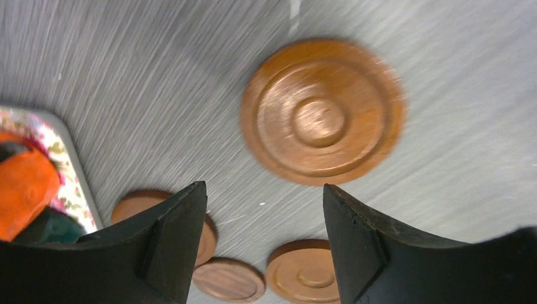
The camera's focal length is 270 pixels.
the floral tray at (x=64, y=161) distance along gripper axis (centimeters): 6.5
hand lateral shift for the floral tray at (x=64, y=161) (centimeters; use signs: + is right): -17.6
